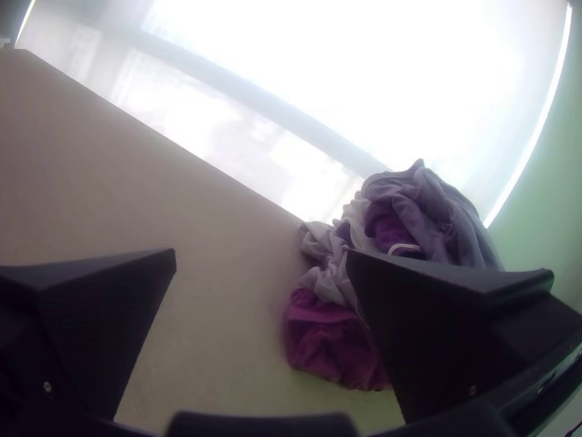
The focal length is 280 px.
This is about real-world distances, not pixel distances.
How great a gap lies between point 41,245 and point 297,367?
26.4 centimetres

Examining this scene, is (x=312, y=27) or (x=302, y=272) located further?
(x=312, y=27)

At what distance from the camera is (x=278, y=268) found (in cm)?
38.3

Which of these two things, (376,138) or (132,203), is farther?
(376,138)

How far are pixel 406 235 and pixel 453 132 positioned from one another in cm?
49.4

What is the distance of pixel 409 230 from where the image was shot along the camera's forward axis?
0.296 metres

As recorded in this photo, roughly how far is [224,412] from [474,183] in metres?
0.776

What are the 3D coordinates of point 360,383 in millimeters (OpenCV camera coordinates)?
(76, 175, 250)

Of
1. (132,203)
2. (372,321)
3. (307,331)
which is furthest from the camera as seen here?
(132,203)

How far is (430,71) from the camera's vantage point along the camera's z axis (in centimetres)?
56.3

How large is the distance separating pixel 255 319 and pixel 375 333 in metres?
0.212

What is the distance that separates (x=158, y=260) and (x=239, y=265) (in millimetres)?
256

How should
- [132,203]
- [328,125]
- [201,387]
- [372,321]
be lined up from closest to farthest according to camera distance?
[372,321] → [201,387] → [132,203] → [328,125]

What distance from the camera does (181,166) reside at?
468 millimetres

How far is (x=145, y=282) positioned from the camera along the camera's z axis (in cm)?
7.9

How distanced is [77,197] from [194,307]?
18.4 cm

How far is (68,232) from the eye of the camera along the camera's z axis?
0.673ft

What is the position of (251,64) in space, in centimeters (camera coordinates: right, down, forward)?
(-8.8, -36.6, 58.5)

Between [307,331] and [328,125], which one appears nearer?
[307,331]

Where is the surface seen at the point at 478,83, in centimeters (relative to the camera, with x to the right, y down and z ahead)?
(52.2, -33.7, 55.7)

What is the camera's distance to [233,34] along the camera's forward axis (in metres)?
0.559

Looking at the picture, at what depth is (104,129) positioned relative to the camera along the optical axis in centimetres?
40.2

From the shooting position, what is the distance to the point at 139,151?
0.417 metres
